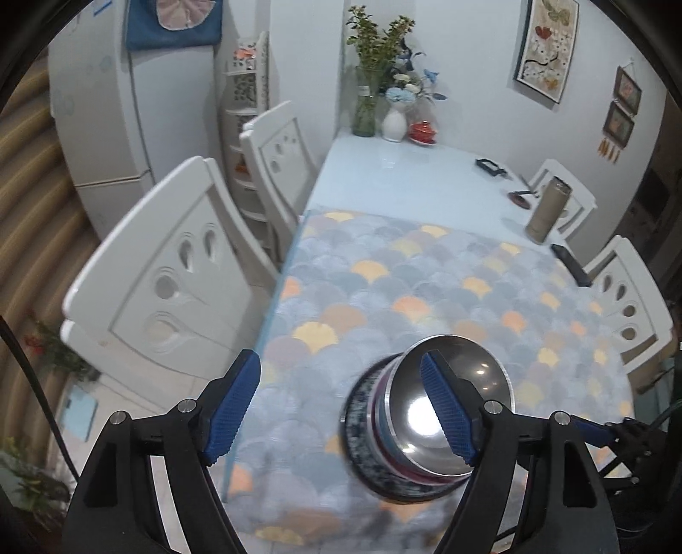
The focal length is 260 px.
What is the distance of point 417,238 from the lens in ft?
1.559

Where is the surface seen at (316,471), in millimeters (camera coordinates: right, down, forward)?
(-22, 195, 222)

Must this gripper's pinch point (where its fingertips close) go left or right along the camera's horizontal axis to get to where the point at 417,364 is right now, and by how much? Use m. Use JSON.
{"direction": "right", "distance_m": 0.062}

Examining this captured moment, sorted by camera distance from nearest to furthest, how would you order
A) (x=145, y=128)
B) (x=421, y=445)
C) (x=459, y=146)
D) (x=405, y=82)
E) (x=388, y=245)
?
(x=421, y=445), (x=388, y=245), (x=145, y=128), (x=405, y=82), (x=459, y=146)

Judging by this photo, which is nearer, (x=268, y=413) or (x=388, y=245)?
(x=268, y=413)

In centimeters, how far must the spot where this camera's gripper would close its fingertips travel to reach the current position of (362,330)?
21.4

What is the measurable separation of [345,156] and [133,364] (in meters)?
0.750

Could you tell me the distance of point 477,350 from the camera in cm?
19.9

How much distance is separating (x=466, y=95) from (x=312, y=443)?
47.05 inches

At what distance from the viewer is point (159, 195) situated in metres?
0.270

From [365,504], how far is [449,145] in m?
1.205

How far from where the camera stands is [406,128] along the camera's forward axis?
848mm

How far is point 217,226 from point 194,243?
7.0 cm

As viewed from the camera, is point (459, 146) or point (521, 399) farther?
point (459, 146)

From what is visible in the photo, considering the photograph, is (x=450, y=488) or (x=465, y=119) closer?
(x=450, y=488)

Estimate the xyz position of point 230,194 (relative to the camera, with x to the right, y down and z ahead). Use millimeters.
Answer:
(-536, -453, 1177)

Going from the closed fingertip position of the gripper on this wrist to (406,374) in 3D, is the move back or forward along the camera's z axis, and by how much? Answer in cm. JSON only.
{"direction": "forward", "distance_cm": 5.2}

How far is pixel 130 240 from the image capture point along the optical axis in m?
0.231

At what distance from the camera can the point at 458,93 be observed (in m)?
0.758

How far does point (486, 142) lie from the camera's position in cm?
89.1

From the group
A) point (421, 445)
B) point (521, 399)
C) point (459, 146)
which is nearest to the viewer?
point (421, 445)

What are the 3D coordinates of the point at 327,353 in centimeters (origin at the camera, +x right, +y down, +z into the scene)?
(-1.3, 8.4, 31.6)

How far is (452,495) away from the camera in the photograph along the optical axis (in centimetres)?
20.2

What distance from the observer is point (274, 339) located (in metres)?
0.320

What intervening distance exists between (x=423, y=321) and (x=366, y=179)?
43.2cm

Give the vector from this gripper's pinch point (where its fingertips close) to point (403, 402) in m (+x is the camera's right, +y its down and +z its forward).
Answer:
(0.047, 0.050, 0.040)

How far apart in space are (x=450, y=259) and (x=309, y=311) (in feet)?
0.903
